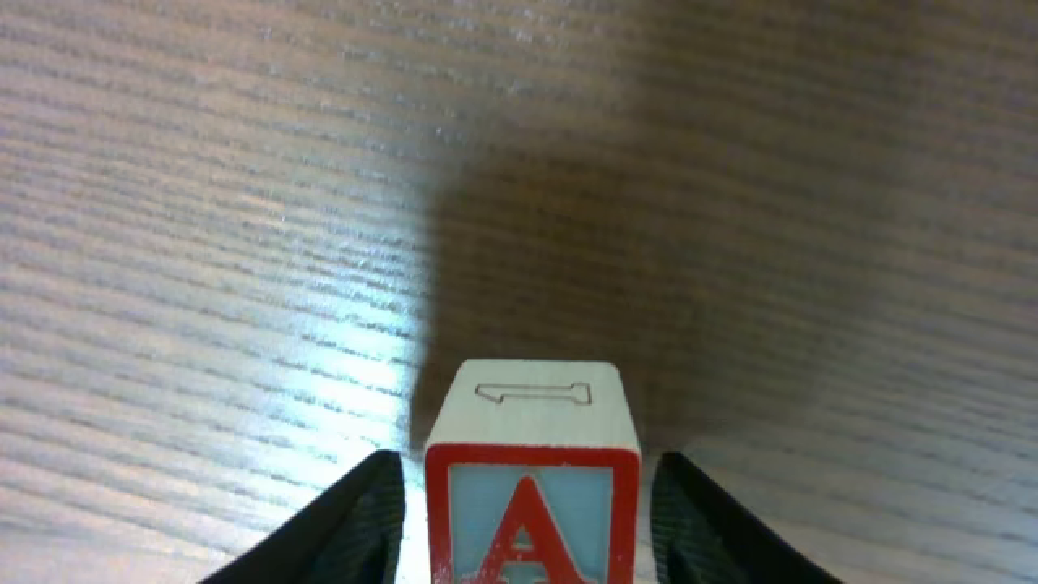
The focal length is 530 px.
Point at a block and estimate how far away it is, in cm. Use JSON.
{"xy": [531, 446], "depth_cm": 7.0}
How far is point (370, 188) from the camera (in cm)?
9.3
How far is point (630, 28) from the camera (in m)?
0.084
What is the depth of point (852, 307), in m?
0.093
